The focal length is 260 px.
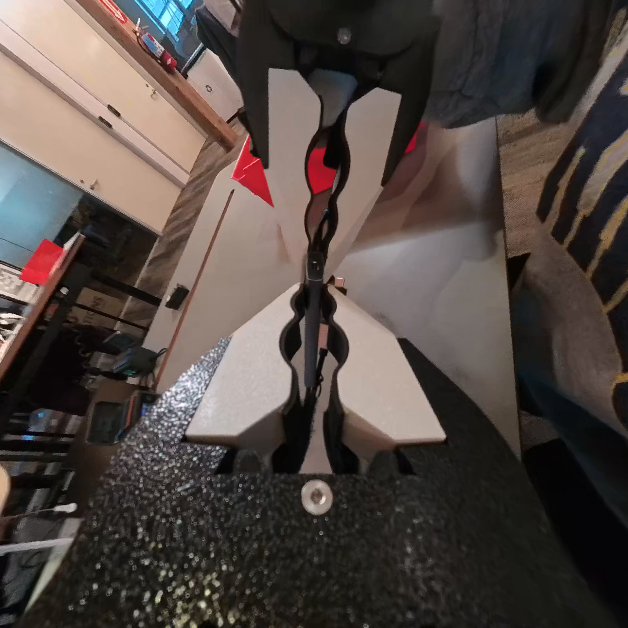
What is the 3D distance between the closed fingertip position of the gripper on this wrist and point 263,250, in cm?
37.1

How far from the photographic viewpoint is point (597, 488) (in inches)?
9.56

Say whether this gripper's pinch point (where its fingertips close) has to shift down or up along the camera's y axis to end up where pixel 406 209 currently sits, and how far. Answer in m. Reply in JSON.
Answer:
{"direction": "up", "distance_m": 0.112}

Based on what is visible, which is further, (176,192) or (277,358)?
(176,192)

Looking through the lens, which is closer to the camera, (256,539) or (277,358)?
(256,539)

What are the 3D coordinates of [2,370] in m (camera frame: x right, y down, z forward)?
(-1.389, 0.253, 1.175)

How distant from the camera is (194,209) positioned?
11.215ft

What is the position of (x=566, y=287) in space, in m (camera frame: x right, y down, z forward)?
(0.175, -0.018, 0.183)

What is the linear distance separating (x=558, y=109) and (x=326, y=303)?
0.27m

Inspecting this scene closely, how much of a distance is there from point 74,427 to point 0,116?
10.948 ft

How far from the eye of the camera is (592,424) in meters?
0.22

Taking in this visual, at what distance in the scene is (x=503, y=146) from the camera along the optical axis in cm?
108.0

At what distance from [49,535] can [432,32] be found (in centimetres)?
142.2

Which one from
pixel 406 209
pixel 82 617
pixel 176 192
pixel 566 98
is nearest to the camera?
pixel 82 617

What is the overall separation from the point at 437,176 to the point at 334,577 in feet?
1.22

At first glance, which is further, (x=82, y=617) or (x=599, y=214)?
(x=599, y=214)

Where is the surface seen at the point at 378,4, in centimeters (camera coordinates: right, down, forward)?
(2.8, -13.3, 11.3)

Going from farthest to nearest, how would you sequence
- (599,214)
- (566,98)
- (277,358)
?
(566,98)
(599,214)
(277,358)

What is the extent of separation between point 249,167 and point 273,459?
414mm

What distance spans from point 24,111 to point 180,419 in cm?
483.2

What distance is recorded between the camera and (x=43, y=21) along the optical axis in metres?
3.10

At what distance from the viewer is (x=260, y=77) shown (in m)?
0.12

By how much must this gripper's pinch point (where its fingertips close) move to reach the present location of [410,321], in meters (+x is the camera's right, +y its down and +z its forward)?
(0.096, 0.023, 0.109)

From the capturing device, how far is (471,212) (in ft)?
0.88

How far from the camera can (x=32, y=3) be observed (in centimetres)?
303.8

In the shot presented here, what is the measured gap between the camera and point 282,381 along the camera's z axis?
7.8 cm

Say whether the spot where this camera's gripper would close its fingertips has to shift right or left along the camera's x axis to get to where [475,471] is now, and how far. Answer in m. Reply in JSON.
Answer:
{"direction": "right", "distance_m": 0.035}
